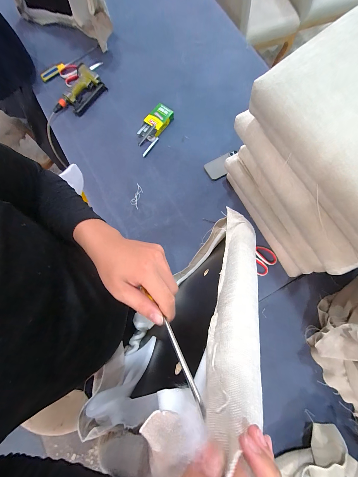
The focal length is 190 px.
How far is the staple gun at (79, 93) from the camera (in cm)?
82.1
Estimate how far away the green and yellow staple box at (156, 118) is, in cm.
80.1
